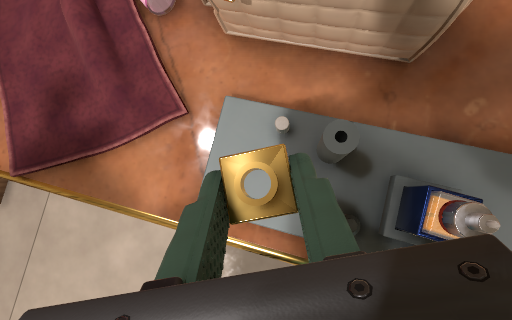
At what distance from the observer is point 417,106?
256 millimetres

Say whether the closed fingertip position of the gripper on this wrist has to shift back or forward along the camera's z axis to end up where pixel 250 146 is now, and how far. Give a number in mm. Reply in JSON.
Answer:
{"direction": "forward", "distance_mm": 108}

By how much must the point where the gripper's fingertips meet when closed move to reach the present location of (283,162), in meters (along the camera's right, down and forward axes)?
(0.011, -0.008, -0.016)

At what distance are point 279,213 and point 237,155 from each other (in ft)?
0.114

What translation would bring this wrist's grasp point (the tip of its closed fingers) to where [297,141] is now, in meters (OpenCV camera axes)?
(0.035, -0.026, 0.103)

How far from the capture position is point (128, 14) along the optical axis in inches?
11.86

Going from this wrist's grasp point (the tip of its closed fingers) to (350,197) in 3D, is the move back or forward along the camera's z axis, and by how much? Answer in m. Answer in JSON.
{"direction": "forward", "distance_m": 0.091}

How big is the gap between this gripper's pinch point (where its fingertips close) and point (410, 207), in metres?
0.123

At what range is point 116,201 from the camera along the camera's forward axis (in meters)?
0.285

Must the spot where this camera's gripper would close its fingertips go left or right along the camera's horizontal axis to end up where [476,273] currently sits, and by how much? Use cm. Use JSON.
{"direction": "right", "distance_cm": 3.8}

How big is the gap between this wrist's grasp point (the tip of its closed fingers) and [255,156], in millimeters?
18

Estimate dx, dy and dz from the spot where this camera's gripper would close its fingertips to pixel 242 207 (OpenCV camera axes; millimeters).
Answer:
(-9, 13, -16)

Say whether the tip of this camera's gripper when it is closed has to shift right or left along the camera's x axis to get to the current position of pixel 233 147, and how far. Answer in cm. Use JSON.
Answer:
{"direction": "left", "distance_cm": 2.3}

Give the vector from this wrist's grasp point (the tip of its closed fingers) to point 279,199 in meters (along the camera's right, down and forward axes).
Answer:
(0.009, 0.009, -0.018)

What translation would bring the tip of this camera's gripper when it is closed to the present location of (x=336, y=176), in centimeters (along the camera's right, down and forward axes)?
(6.8, 0.5, 9.4)

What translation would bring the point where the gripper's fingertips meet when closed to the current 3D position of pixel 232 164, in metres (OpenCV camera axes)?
(-0.014, -0.007, -0.013)

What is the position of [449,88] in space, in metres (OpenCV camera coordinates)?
(0.173, -0.064, 0.254)

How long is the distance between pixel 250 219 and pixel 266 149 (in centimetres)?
3.5

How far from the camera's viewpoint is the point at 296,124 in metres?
0.257

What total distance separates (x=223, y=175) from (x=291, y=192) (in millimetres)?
34
